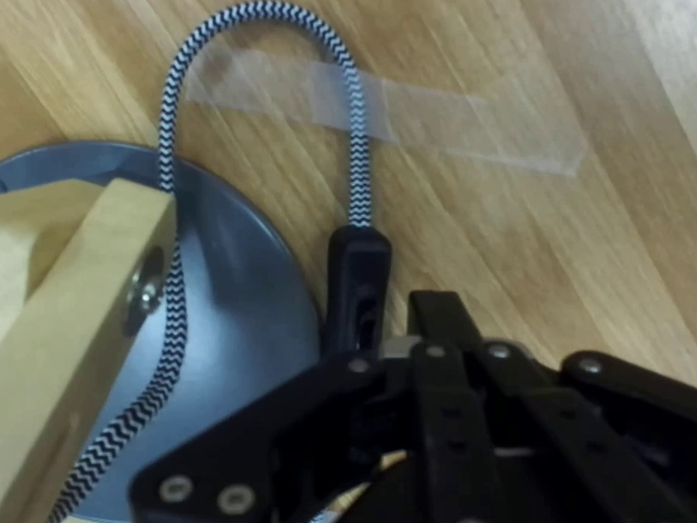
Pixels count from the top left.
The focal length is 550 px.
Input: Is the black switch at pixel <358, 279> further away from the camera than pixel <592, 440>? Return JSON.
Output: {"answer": true}
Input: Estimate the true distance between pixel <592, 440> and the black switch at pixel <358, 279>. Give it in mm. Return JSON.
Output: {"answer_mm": 95}
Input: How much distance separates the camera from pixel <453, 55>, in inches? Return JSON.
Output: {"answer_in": 6.8}
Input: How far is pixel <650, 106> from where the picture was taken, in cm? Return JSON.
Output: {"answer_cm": 17.6}
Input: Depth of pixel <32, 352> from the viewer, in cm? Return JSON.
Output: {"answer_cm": 10.1}
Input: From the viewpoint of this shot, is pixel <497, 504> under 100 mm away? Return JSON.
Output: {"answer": true}
